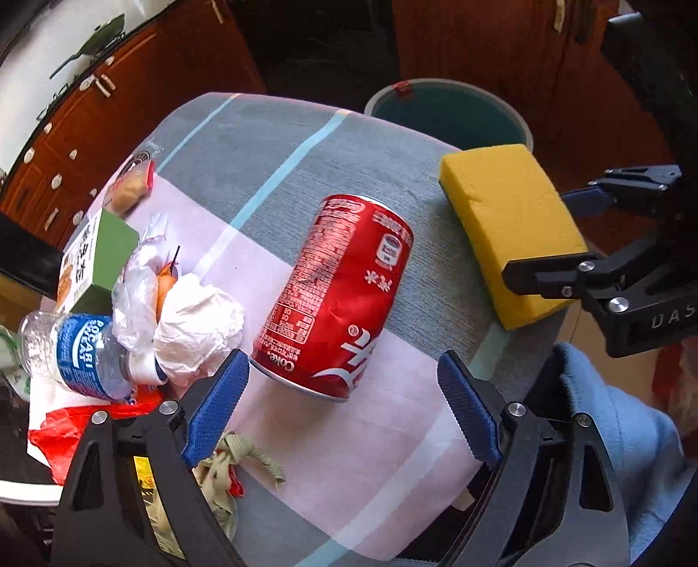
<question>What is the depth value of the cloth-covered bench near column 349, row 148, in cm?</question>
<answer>21.4 centimeters.</answer>
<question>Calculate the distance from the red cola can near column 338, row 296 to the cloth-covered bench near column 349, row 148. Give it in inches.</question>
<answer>6.3 inches.</answer>
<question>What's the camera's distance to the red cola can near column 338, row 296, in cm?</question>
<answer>11.3 centimeters.</answer>
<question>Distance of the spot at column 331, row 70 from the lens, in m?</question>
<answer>0.624 meters.</answer>
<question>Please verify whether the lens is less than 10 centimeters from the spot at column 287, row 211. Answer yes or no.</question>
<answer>No.</answer>
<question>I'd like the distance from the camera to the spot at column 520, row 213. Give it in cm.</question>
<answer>12.6 centimeters.</answer>
